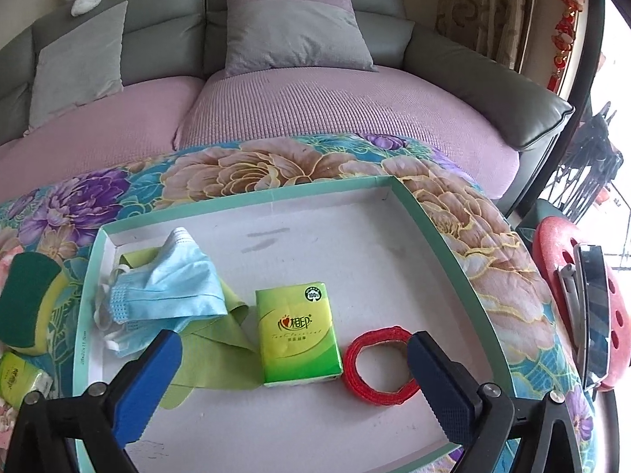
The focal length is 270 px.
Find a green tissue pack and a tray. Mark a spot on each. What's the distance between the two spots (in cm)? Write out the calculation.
Green tissue pack: at (298, 336), depth ≈ 15.6 cm
Tray: at (265, 449), depth ≈ 13.3 cm
Gap across the image ≈ 7.3 cm
Depth gap = 15.6 - 13.3 = 2.3 cm
Total distance = sqrt(gap across the image^2 + depth gap^2) = sqrt(7.3^2 + 2.3^2) = 7.7 cm
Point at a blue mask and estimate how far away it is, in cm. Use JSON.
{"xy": [175, 290], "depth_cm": 16.1}
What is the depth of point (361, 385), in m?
0.14
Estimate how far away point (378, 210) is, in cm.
25.3
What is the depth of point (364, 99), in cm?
45.0
